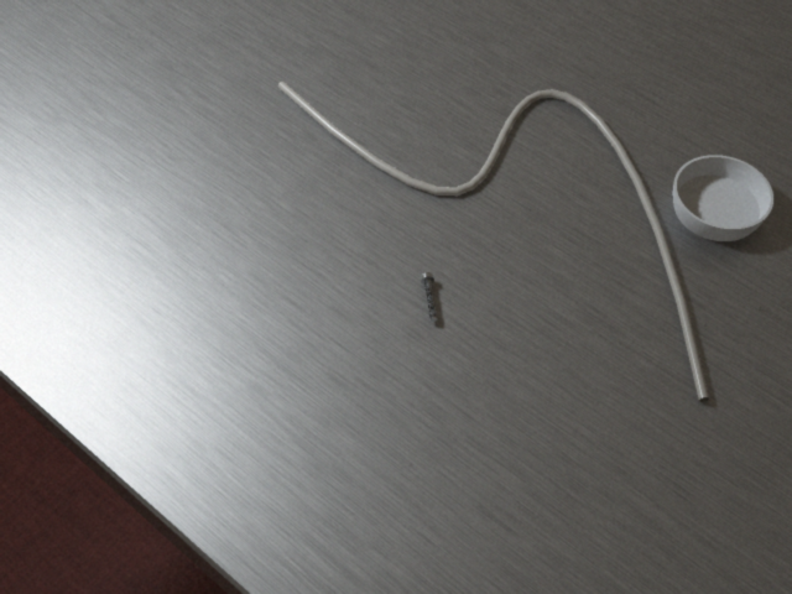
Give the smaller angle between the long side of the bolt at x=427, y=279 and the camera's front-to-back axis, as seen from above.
About 7°.

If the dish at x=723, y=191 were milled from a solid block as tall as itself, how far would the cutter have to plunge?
About 13 millimeters.

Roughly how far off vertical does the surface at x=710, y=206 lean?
About 90°.

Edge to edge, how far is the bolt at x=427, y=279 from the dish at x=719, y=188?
About 146 millimeters.

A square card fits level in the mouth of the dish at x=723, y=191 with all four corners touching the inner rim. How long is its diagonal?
About 53 millimeters.

